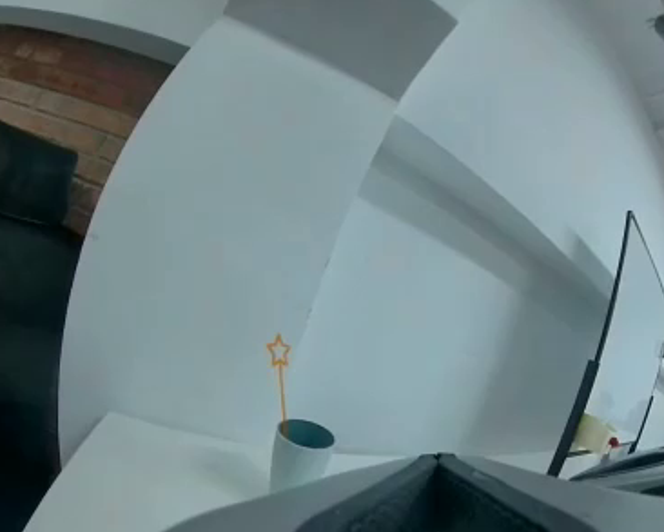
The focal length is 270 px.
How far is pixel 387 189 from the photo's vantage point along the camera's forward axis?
0.730 meters

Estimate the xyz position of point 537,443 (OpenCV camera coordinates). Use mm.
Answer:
(947, 850, 873)

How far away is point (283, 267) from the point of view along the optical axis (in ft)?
1.575

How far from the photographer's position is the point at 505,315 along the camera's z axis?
32.34 inches

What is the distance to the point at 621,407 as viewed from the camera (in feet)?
1.991

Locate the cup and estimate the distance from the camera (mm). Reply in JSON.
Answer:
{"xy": [300, 454], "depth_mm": 284}

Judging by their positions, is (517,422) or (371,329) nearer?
(371,329)

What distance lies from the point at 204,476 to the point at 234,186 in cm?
43.4

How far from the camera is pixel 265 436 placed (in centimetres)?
45.2

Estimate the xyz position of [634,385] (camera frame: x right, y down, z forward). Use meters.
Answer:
(1.316, 0.489, 0.646)

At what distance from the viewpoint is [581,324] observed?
0.954 meters

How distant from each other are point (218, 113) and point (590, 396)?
113.2cm

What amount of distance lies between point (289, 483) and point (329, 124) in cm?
56.6

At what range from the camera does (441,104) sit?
596mm

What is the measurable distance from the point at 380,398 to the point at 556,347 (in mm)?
880

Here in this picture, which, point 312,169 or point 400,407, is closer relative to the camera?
point 312,169

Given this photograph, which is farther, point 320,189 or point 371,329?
point 371,329

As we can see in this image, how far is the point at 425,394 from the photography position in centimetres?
73.7
